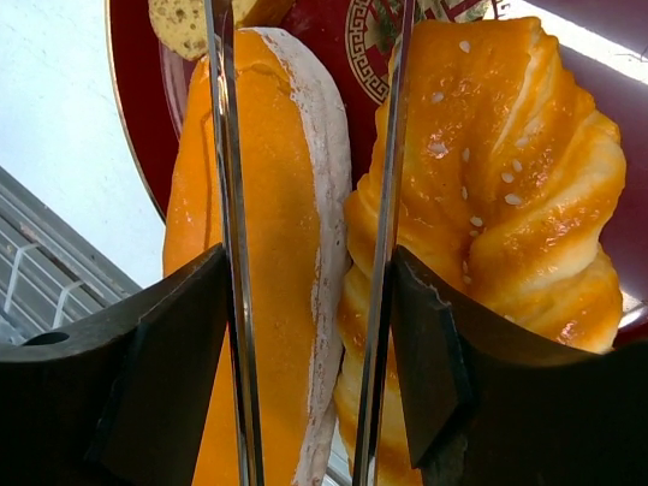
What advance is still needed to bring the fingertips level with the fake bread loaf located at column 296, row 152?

4.1cm

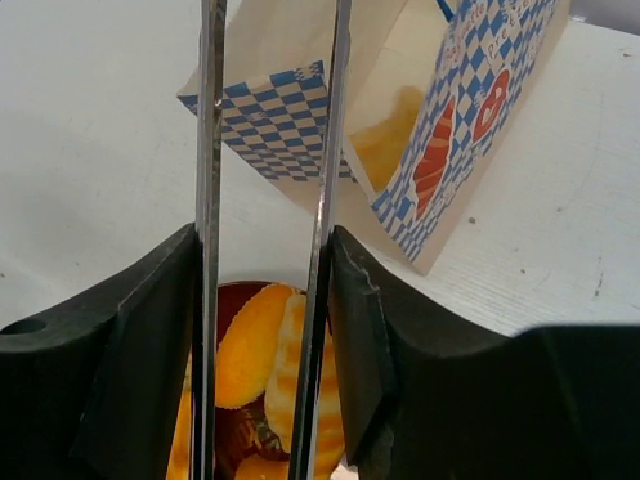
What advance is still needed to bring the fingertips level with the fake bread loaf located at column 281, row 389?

4.2cm

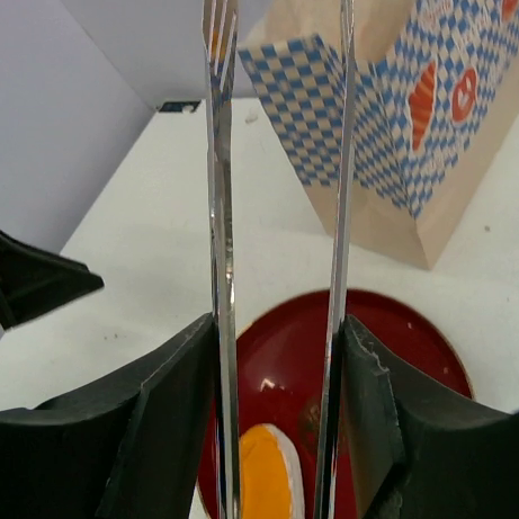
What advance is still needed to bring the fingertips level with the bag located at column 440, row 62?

29.6cm

